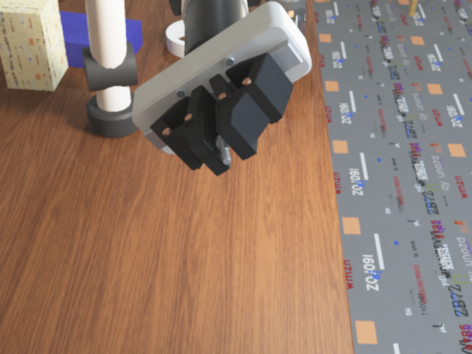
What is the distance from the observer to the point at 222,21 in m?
0.416

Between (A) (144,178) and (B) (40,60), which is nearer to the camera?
(A) (144,178)

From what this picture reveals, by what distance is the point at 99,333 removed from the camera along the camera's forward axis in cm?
68.3

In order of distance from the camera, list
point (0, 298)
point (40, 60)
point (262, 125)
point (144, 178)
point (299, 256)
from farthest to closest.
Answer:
1. point (40, 60)
2. point (144, 178)
3. point (299, 256)
4. point (0, 298)
5. point (262, 125)

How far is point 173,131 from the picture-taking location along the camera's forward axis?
370 mm

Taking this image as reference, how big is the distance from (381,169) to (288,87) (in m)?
1.839

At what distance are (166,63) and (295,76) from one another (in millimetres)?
740

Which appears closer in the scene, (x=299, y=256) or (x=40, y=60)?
(x=299, y=256)

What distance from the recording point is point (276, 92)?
14.23 inches

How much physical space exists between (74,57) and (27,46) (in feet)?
0.329

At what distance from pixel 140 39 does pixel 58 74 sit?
158mm

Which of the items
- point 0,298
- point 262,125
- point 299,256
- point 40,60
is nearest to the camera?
point 262,125

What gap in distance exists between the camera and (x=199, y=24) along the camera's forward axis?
418mm

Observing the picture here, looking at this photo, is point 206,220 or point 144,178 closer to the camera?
point 206,220

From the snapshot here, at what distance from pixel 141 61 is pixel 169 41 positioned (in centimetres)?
5.7

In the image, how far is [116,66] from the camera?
0.884 metres

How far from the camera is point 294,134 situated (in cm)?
95.2

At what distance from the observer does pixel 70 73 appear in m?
1.072

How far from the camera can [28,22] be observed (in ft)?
3.158

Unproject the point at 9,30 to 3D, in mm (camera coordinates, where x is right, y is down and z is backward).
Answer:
(-319, -206, -974)

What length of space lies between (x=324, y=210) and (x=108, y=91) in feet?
1.060

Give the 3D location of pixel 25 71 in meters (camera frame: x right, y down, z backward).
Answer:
(-0.309, -0.154, -1.014)

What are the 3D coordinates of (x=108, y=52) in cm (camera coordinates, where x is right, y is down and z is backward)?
(-15.8, -15.5, -86.0)
